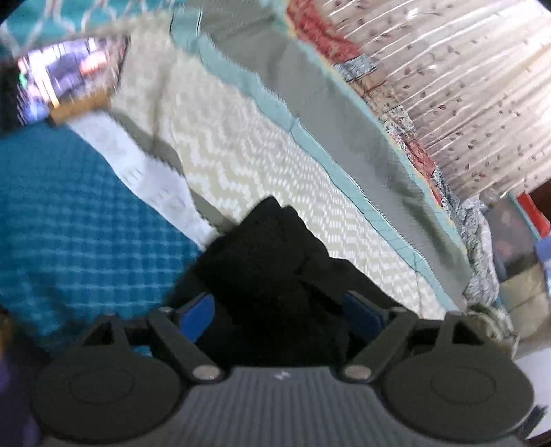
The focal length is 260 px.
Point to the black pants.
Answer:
(269, 247)

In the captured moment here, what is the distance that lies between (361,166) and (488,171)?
1.199 meters

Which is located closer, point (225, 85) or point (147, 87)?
point (147, 87)

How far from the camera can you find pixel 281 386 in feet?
0.176

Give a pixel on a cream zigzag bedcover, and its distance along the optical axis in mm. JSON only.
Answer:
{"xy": [261, 155], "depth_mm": 322}

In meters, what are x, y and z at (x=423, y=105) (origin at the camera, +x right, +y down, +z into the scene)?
(0.727, -0.665, 1.044)

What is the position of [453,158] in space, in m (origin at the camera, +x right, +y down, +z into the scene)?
(0.990, -0.439, 1.188)

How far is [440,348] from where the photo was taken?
2.41 inches

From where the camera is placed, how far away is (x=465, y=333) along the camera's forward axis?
0.072 metres

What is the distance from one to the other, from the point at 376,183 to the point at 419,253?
0.220m

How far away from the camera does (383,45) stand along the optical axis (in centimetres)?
87.6

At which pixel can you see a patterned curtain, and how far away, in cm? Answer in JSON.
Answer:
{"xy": [465, 86], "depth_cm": 88.0}

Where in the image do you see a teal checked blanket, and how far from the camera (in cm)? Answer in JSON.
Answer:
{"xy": [68, 223], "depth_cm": 12.7}

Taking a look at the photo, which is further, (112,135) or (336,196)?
(336,196)

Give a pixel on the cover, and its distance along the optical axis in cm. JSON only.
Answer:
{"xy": [326, 120], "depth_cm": 55.2}

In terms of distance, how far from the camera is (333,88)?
56.9cm

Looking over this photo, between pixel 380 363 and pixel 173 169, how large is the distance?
20.4 centimetres

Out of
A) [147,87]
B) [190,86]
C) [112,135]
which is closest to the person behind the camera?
[112,135]

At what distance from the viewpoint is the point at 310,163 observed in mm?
416

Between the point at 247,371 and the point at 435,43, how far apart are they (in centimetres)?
139.4

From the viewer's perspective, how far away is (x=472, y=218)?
108.5cm

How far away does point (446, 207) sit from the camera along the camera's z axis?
86.1 cm
